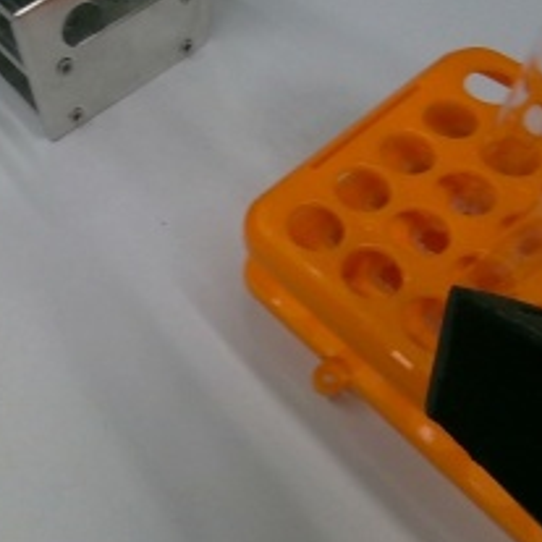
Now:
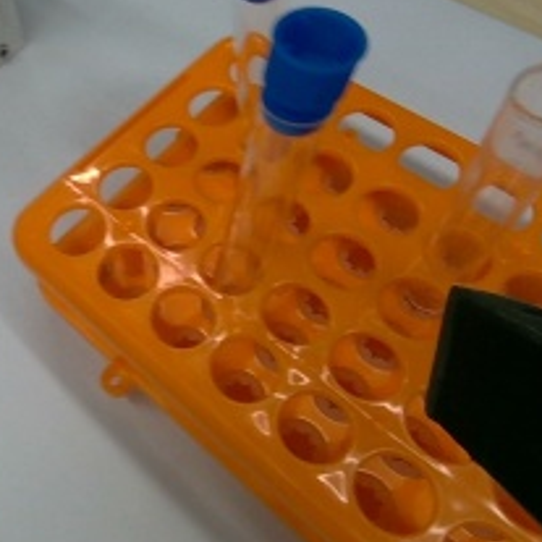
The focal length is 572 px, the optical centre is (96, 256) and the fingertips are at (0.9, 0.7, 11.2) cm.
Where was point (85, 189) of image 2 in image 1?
[321, 187]
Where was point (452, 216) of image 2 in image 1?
out of view
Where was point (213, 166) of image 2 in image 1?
[453, 178]
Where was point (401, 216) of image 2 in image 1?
out of view
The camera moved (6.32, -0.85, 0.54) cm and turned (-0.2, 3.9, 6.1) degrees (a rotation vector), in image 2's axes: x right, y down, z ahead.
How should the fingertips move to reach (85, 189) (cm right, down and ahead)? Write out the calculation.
Match in image 1: (321, 187)
Lens distortion: small
Without the rotation = (321, 187) rotated by (0.2, -3.9, -6.1) degrees = (269, 166)
Parallax in x = 269 − 85 = 184 px
Pixels from centre = 269 − 96 = 173 px
Depth = (focal length × move right − pixels from centre × move ahead) ÷ parallax = (572 × 6.32 − 173 × 0.54) ÷ 184 = (3615.04 − 93.42) ÷ 184 = 3521.62 ÷ 184 = 19.1 cm
Right of the camera = (x − centre x) × depth ÷ focal length = (85 − 96) × 19.1 ÷ 572 = -0.4 cm
Down from the camera = (y − centre y) × depth ÷ focal length = (189 − 256) × 19.1 ÷ 572 = -2.2 cm
From the fingertips = (right, down, depth) − fingertips = (-0.4, -2.2, 19.1) − (0.9, 0.7, 11.2) = (-1.3, -2.9, 7.9) cm
Is that point where the fingertips would close? no
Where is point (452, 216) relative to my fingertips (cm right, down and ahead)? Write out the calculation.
Match in image 1: out of view, so can't triangulate
Estimated depth ≈ 15.0 cm
Right of the camera = (x − centre x) × depth ÷ focal length = (452 − 96) × 15.0 ÷ 572 = 9.3 cm
Down from the camera = (y − centre y) × depth ÷ focal length = (216 − 256) × 15.0 ÷ 572 = -1.0 cm
From the fingertips = (right, down, depth) − fingertips = (9.3, -1.0, 15.0) − (0.9, 0.7, 11.2) = (8.4, -1.7, 3.8) cm
Is that point where the fingertips would close? no
